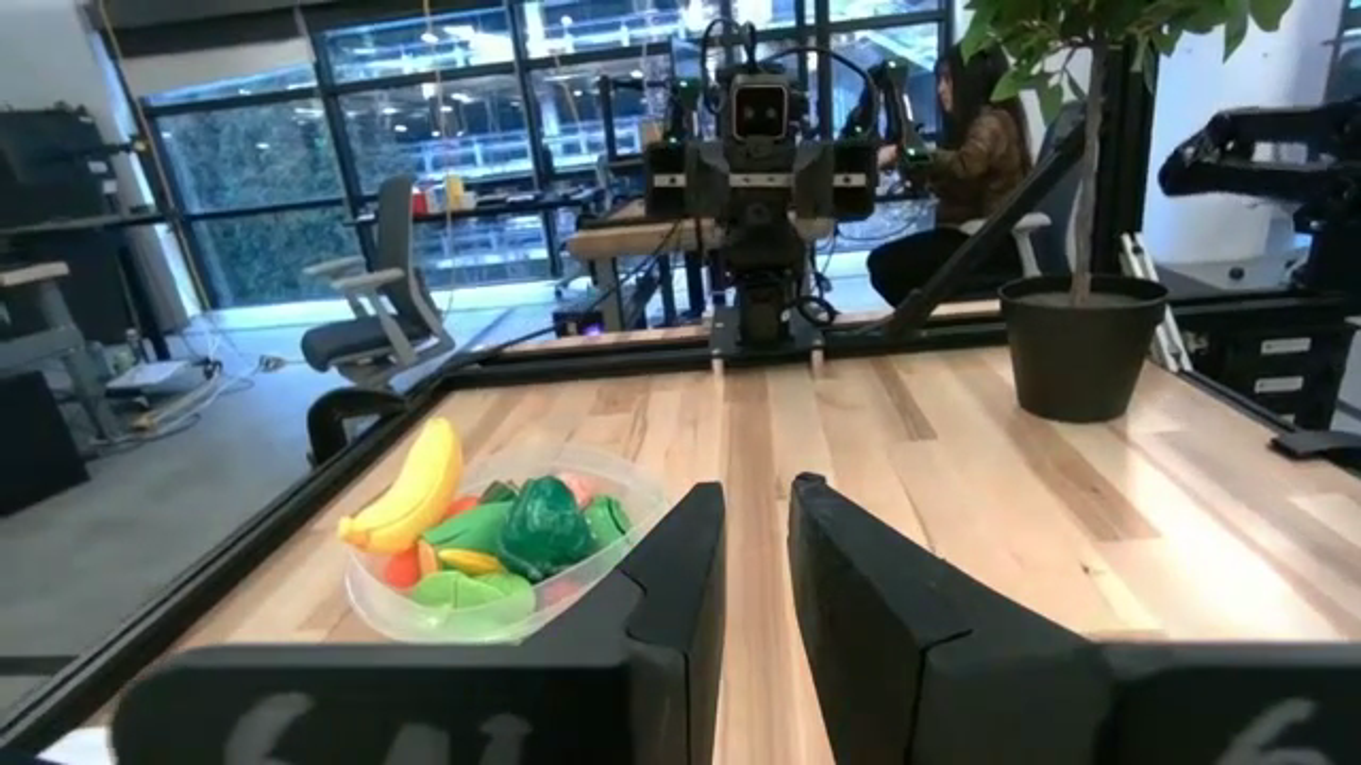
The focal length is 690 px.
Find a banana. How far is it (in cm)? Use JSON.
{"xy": [385, 530], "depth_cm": 38.0}
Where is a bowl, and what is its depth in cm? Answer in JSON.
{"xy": [413, 623], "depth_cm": 32.5}
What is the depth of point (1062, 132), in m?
0.669
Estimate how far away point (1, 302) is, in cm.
279.2
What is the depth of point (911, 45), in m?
4.223
